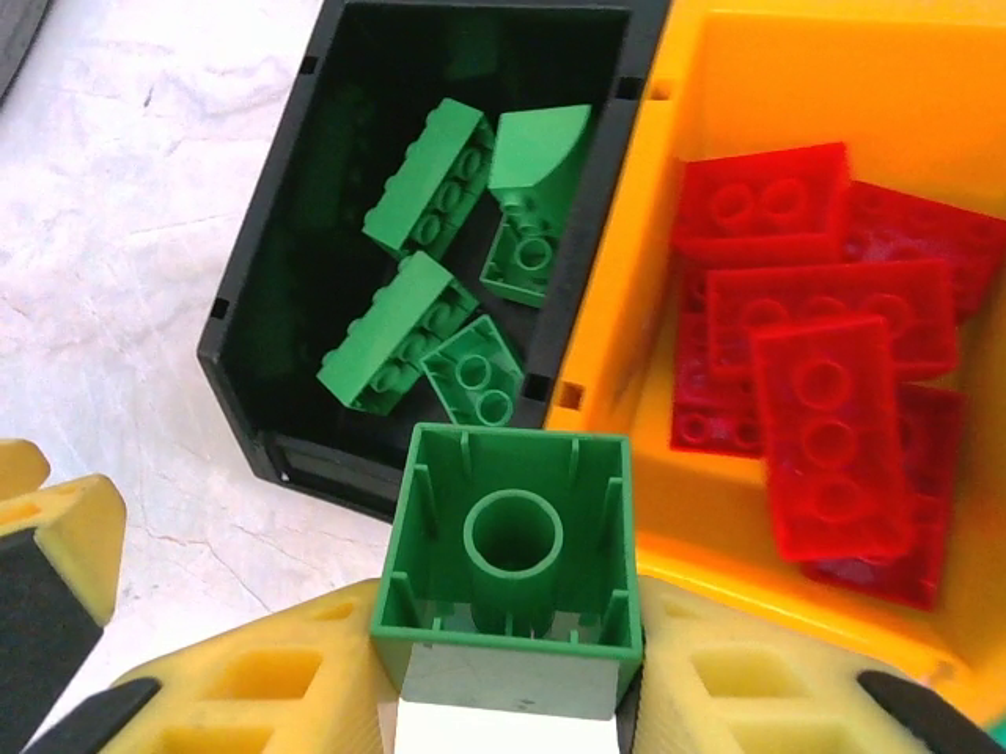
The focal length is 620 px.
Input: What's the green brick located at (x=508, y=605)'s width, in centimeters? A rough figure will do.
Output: roughly 3 centimeters
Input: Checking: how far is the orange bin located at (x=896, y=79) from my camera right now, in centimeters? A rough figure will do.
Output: roughly 17 centimeters
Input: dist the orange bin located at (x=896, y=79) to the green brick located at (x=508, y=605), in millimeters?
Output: roughly 180 millimeters
